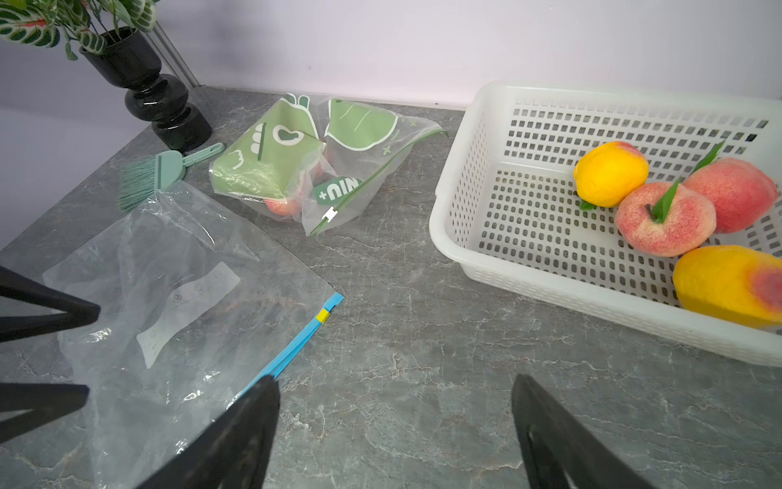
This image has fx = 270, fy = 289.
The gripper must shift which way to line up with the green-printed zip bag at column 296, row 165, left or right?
left
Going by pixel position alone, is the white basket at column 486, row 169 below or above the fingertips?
above
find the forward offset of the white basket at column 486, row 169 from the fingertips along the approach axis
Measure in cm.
33.5 centimeters
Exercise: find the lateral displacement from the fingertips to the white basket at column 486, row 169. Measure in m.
right 0.133 meters
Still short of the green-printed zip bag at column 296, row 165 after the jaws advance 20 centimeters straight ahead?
yes
